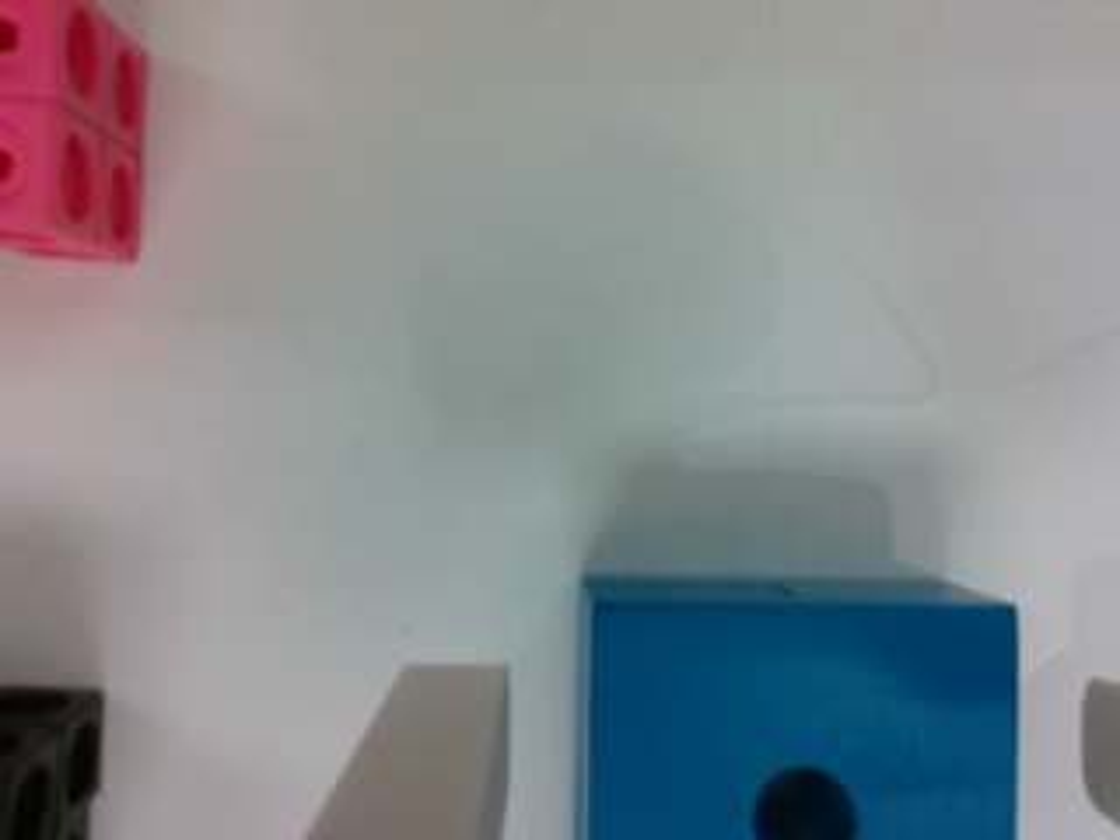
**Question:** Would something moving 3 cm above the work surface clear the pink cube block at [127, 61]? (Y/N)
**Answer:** Y.

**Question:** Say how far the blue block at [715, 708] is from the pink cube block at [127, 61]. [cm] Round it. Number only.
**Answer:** 15

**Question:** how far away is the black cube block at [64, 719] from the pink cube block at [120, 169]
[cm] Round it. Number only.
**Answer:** 9

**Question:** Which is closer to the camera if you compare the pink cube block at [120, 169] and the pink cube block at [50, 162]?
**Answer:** pink cube block at [50, 162]

